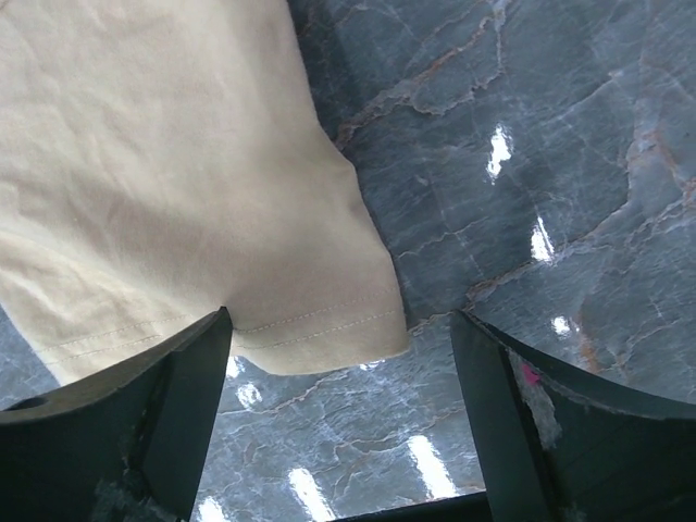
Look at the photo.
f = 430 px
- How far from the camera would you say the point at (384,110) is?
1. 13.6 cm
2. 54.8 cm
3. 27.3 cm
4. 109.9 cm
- 1
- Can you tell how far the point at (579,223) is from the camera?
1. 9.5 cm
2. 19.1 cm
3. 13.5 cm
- 3
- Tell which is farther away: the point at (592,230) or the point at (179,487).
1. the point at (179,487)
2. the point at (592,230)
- 2
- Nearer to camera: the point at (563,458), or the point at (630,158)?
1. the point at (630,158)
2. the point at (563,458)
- 2
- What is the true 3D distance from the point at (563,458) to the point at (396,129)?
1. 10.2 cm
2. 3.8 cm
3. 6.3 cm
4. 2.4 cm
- 1
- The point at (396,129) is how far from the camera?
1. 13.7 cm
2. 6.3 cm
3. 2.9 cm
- 1
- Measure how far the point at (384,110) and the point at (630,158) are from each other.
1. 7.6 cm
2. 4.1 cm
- 1
